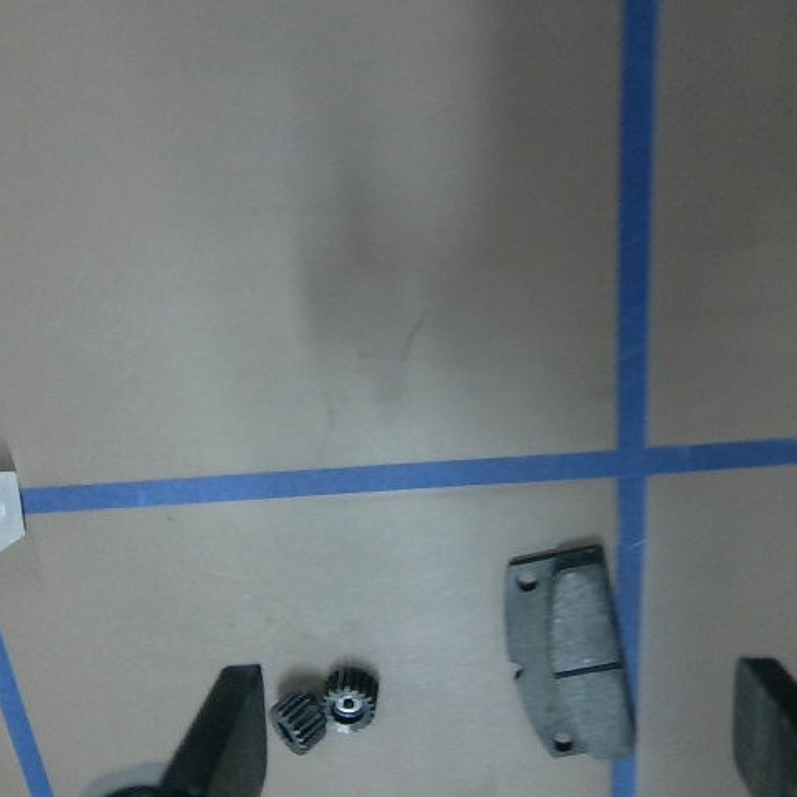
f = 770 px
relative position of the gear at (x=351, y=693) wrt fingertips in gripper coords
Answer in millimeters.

45 left, then 66 down, then 121 forward

